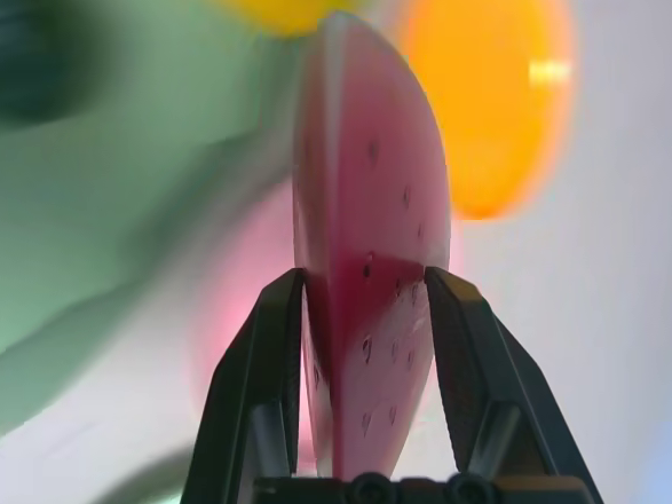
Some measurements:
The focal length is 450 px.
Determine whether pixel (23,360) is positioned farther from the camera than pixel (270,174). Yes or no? no
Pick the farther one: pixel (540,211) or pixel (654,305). Pixel (654,305) sits farther back.
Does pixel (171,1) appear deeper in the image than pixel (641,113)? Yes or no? no
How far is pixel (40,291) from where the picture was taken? 19.9 cm from the camera.
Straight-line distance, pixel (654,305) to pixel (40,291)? The distance is about 66.4 cm.
